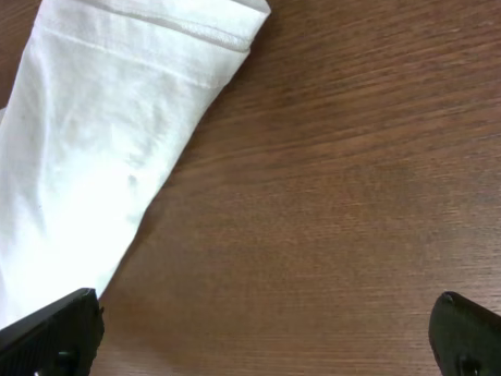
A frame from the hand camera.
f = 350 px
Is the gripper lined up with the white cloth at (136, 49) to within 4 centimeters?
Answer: no
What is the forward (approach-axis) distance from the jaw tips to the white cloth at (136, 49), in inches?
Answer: 4.5 inches
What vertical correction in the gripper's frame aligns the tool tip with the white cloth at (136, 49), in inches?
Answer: 2.2 inches up
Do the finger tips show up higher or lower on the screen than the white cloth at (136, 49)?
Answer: lower
